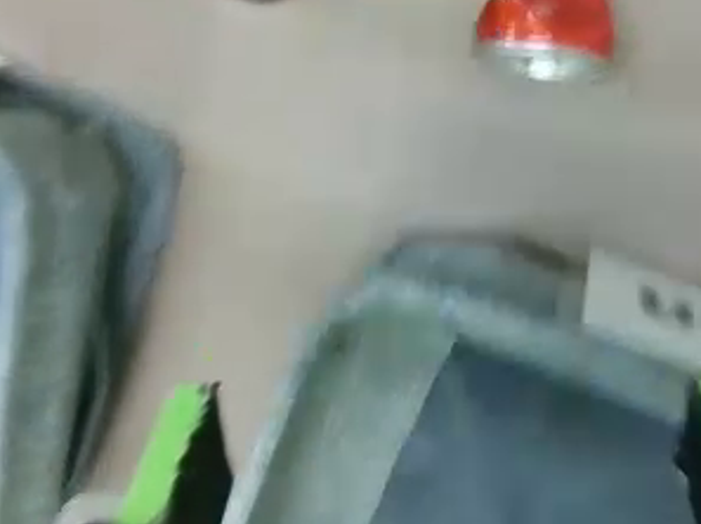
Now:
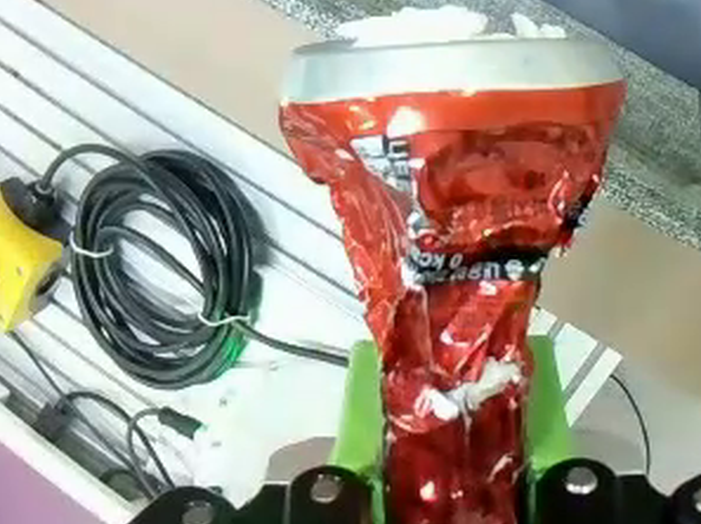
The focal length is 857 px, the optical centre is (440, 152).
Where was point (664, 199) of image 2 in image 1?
out of view
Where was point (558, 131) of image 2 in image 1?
moved
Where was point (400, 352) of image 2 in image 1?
moved
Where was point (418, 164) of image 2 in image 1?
out of view
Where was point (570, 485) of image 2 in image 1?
on the gripper
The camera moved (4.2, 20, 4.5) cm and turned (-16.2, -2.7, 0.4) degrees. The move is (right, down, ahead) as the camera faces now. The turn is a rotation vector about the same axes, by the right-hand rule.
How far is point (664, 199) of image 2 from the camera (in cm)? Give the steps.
Match in image 1: out of view, so can't triangulate
Depth by eye ≈ 29.3 cm
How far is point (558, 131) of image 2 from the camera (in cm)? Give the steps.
Match in image 1: it moved, so can't triangulate
Depth by eye ≈ 11.0 cm
